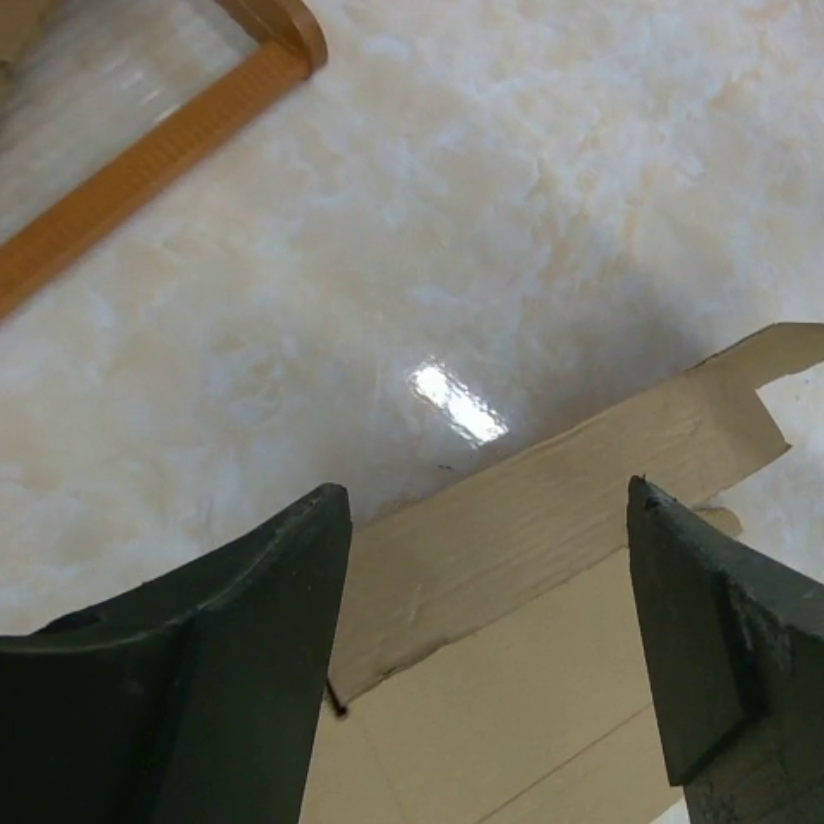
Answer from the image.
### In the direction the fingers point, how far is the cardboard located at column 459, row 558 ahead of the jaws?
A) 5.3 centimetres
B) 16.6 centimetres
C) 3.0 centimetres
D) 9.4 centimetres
C

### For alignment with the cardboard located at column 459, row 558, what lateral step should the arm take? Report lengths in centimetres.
0.9 centimetres left

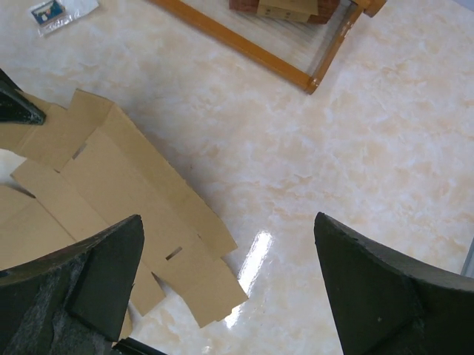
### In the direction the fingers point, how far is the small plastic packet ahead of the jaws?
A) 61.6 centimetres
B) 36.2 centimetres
B

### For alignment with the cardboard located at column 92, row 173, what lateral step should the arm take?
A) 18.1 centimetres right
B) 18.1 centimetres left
B

